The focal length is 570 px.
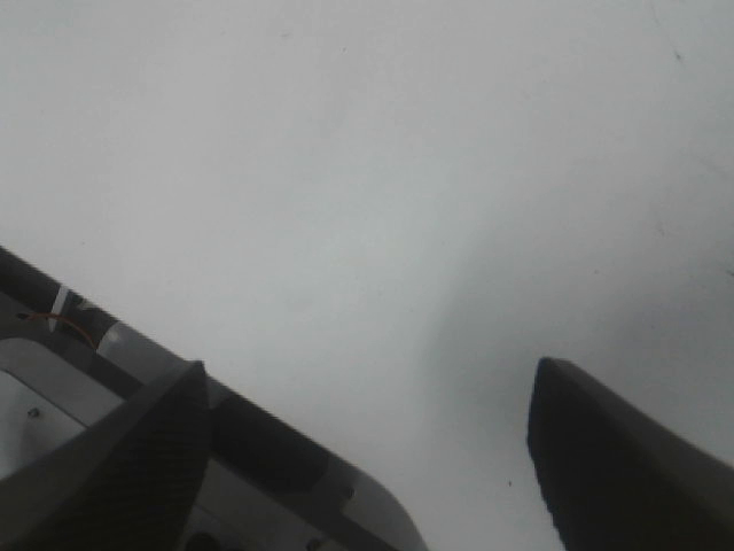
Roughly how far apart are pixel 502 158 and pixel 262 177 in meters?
0.105

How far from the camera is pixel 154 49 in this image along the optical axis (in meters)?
0.271

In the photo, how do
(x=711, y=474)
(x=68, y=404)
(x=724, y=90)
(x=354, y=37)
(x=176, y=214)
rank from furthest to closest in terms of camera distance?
(x=68, y=404), (x=176, y=214), (x=354, y=37), (x=724, y=90), (x=711, y=474)

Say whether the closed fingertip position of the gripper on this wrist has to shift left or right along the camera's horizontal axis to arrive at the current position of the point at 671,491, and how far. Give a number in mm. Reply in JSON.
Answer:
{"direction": "right", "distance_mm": 38}

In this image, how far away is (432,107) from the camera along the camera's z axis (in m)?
0.235

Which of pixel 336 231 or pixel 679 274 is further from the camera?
pixel 336 231

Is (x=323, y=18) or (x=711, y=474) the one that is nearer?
(x=711, y=474)

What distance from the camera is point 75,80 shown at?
0.927 ft

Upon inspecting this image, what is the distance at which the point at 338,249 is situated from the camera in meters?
0.246

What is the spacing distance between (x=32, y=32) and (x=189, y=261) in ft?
0.472

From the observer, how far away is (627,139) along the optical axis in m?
0.216

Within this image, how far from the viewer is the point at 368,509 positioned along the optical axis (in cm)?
24.4

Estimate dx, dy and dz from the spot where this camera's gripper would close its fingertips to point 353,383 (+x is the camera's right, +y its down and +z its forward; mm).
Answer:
(-6, 25, 125)

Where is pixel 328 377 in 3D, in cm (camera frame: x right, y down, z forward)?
(-1.6, 5.4, 24.8)

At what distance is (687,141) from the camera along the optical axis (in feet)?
0.692

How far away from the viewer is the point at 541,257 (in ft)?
0.735

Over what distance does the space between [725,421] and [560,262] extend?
3.14 inches

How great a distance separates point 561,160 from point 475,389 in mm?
97

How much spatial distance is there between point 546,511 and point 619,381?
0.058 meters

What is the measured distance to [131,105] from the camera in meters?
0.274

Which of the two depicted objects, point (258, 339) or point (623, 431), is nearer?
point (623, 431)

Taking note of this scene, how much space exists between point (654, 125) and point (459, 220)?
0.259ft

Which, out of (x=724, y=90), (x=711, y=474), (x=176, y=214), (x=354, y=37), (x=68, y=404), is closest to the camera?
(x=711, y=474)

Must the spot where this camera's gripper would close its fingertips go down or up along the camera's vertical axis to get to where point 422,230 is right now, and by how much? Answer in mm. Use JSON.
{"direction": "up", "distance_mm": 41}

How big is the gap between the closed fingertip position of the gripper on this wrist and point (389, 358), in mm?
121

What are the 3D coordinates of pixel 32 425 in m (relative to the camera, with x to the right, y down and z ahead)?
(-0.276, 0.142, 0.479)

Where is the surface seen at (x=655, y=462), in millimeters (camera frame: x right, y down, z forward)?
(40, 29, 79)
